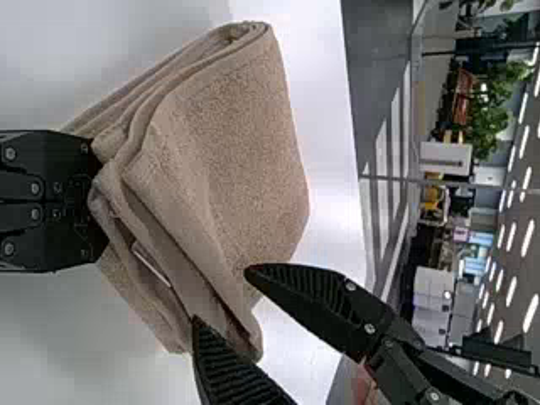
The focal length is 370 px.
800 centimetres — is the spot at (375,75) closer than that to the camera? yep
distance from camera to the spot at (269,304)? Write numbers in words. forty-two centimetres
Work out how far the spot at (58,304) is from the camera's viewpoint. Write numbers in words. nineteen centimetres
Determine whether the spot at (334,178) is positioned farther from the camera than the spot at (14,313). yep
Which sits in front relative to the camera, the spot at (122,157) or the spot at (456,151)? the spot at (122,157)
